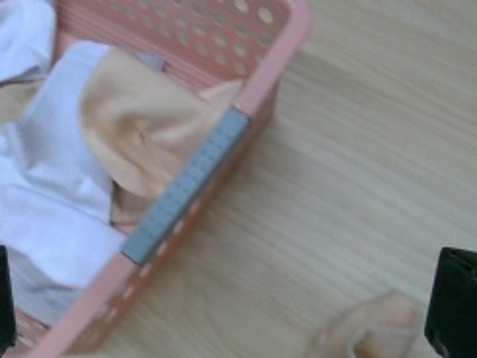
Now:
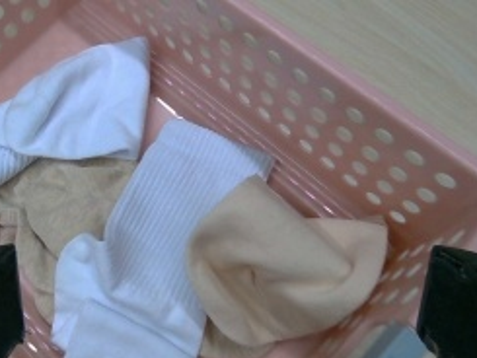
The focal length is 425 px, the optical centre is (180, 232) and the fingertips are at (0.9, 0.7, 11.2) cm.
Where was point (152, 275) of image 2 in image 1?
[63, 157]
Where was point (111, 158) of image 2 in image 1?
[28, 79]
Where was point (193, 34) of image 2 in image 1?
out of view
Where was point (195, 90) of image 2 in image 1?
[97, 21]
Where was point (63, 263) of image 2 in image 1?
out of view
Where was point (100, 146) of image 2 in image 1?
[15, 68]
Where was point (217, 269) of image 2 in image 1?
[110, 135]
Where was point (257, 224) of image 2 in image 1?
[129, 78]
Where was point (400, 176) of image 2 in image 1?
[241, 30]
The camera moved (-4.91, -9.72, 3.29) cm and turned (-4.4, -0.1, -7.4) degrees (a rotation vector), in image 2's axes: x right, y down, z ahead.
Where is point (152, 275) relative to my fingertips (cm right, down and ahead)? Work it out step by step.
Same point in image 1: (63, 157)
Lens distortion: small
Without the rotation = (63, 157) rotated by (4.4, 0.1, 7.4) degrees = (75, 108)
Shift in y = 108 - 275 = -167 px
Pixels from centre = 108 - 232 = -124 px
Depth = (focal length * move down - pixels from centre * move ahead) / shift = (425 * (-9.72) - (-124) * 3.29) / (-167) = (-4131 - (-407.96)) / (-167) = -3723.04 / (-167) = 22.3 cm
Right of the camera = (x - centre x) * depth / focal length = (152 - 180) * 22.3 / 425 = -1.5 cm
Down from the camera = (y - centre y) * depth / focal length = (275 - 232) * 22.3 / 425 = 2.3 cm
Offset = (right, down, depth) - fingertips = (-1.5, 2.3, 22.3) - (0.9, 0.7, 11.2) = (-2.4, 1.6, 11.1) cm
Between the fingers? no
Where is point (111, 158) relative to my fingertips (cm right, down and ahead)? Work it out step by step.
Same point in image 1: (28, 79)
Lens distortion: small
Without the rotation = (28, 79) rotated by (4.4, 0.1, 7.4) degrees = (48, 22)
Shift in y = 22 - 158 = -136 px
Pixels from centre = 22 - 232 = -210 px
Depth = (focal length * move down - pixels from centre * move ahead) / shift = (425 * (-9.72) - (-210) * 3.29) / (-136) = (-4131 - (-690.9)) / (-136) = -3440.1 / (-136) = 25.3 cm
Right of the camera = (x - centre x) * depth / focal length = (111 - 180) * 25.3 / 425 = -4.1 cm
Down from the camera = (y - centre y) * depth / focal length = (158 - 232) * 25.3 / 425 = -4.4 cm
Offset = (right, down, depth) - fingertips = (-4.1, -4.4, 25.3) - (0.9, 0.7, 11.2) = (-5.0, -5.1, 14.1) cm
Between the fingers? no
